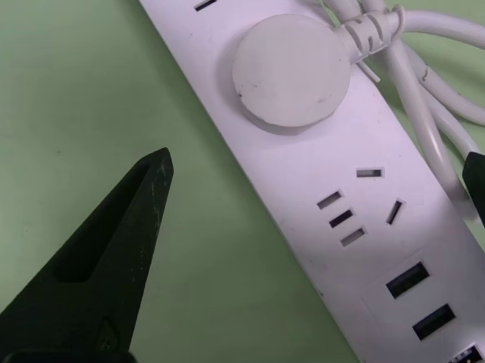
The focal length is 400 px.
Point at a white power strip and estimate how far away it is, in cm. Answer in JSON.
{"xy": [364, 215], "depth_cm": 11.6}
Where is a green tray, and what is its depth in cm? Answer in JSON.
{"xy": [44, 93], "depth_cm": 14.8}
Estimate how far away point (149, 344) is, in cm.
13.8
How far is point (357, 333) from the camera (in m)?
0.112
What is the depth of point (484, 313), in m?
0.114
